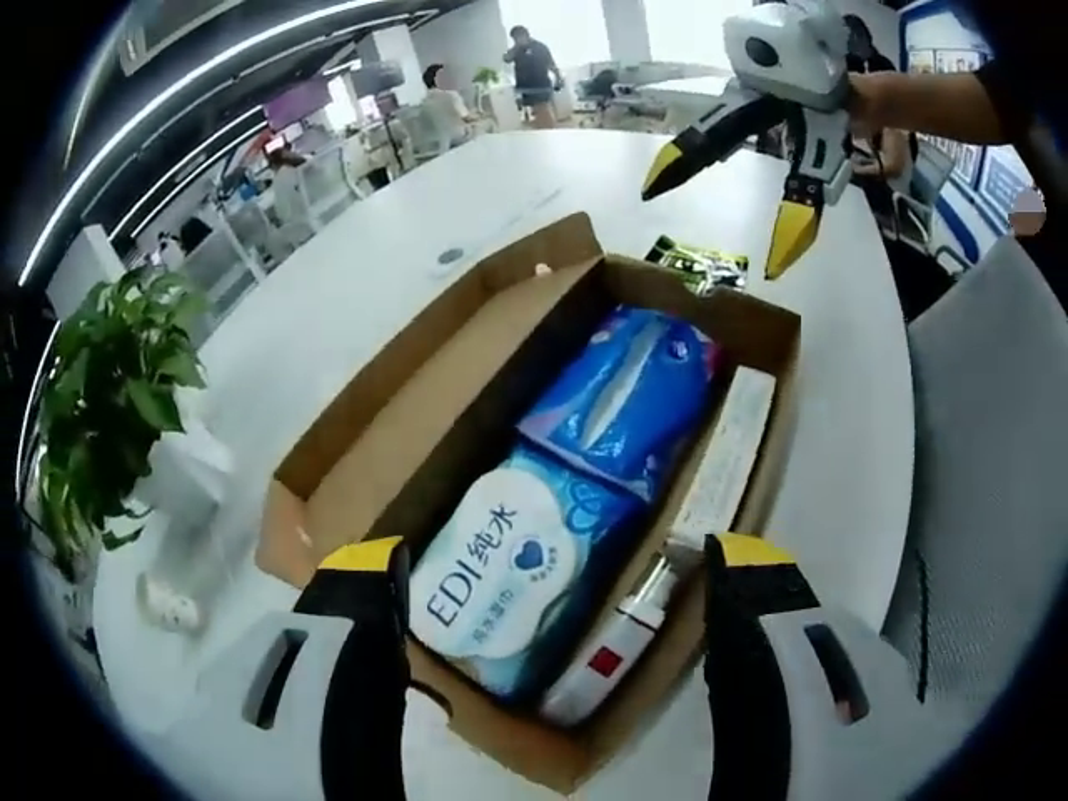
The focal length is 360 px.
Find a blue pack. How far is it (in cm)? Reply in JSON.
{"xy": [618, 416], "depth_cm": 20.6}
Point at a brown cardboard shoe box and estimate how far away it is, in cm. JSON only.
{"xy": [413, 474], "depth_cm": 16.8}
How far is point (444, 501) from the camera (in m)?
0.191
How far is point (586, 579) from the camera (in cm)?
15.8
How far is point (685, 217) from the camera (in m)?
0.434
